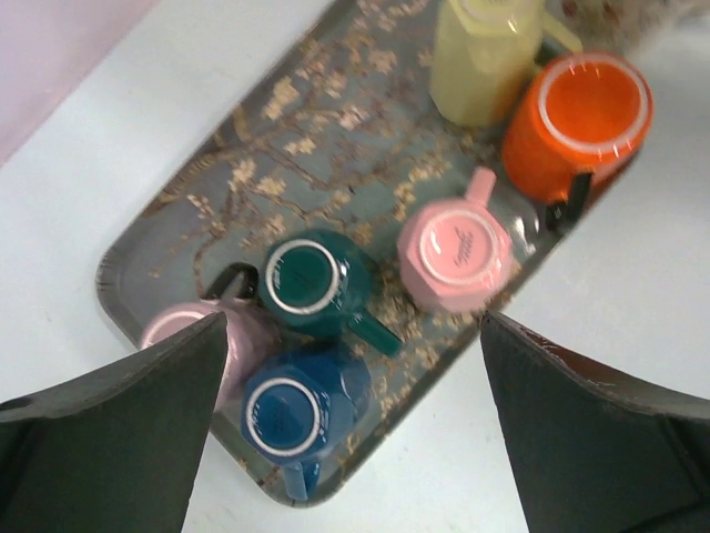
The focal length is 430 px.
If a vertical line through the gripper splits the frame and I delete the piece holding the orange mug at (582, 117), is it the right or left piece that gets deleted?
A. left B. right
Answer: B
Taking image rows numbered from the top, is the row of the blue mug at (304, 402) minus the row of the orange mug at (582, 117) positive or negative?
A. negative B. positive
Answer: B
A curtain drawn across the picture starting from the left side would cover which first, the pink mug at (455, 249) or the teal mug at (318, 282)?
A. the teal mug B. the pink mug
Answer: A
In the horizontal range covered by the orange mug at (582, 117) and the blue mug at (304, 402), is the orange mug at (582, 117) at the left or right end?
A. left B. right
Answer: B
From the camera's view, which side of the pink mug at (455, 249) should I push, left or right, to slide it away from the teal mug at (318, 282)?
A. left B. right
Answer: A
